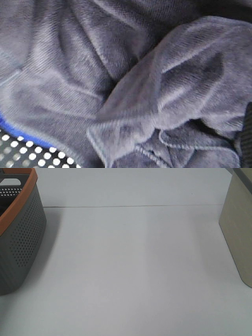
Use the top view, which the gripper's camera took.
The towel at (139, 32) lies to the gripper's right.
